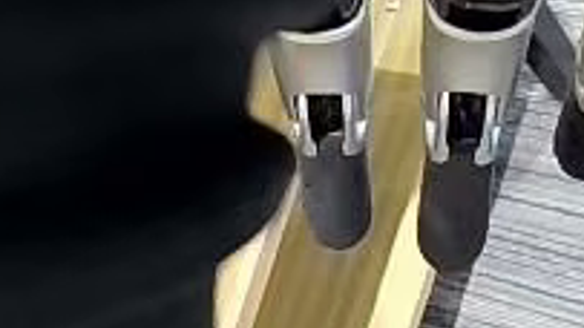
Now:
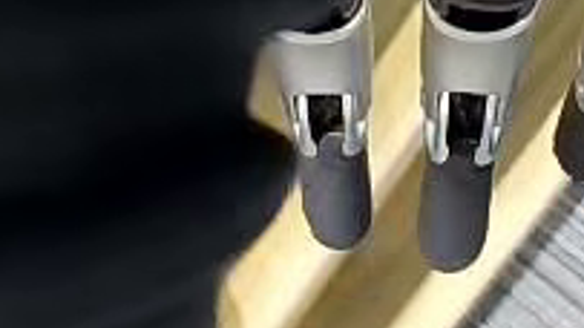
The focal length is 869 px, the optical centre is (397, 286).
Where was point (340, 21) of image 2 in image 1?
on the gripper
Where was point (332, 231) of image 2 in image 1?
on the gripper
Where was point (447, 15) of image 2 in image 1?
on the gripper
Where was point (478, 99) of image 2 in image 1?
on the gripper
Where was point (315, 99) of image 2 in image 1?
on the gripper
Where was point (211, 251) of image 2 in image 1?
on the gripper
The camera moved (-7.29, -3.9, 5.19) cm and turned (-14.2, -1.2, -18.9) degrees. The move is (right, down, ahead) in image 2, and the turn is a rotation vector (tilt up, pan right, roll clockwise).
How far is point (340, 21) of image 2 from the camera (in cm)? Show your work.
Same point in image 1: it moves with the camera, so can't triangulate
Depth by eye ≈ 11.3 cm
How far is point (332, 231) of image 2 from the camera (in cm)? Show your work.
Same point in image 1: it moves with the camera, so can't triangulate
Depth by eye ≈ 16.8 cm
